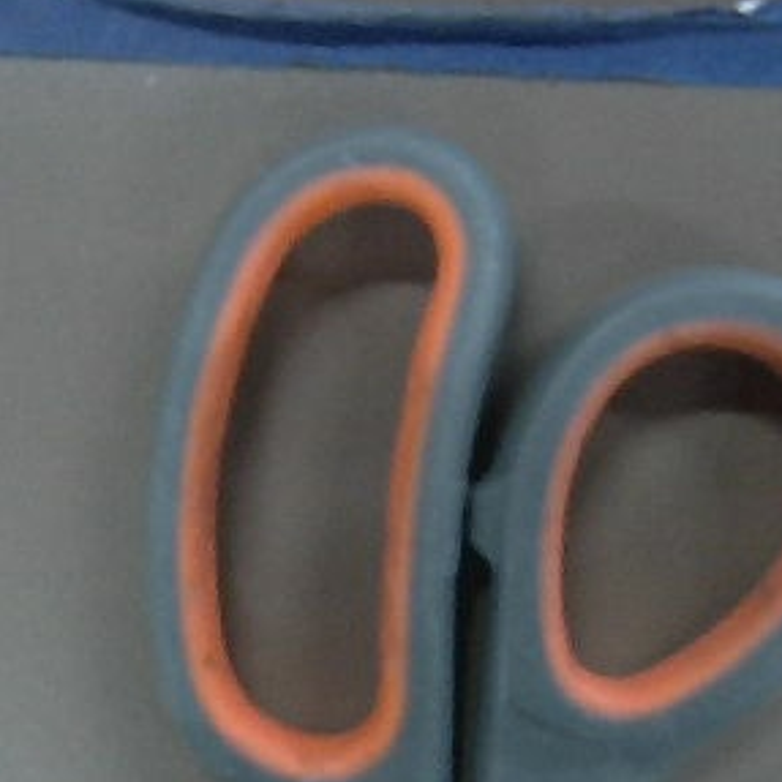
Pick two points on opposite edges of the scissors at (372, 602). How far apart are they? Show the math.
Physical size ≈ 6.4 cm
Edge pixels: (155, 473), (660, 775)
Apparent size = sqrt((660 - 155)^2 + (775 - 473)^2) = 588 px
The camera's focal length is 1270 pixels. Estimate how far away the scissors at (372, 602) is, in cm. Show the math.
Distance = focal length * physical size / apparent size = 1270 * 6.4 / 588 = 13.8 cm
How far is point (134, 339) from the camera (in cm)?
14.1
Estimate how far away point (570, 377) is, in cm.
13.4
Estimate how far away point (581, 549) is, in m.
0.14
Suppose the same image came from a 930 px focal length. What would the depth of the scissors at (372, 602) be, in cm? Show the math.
Distance = focal length * physical size / apparent size = 930 * 6.4 / 588 = 10.1 cm
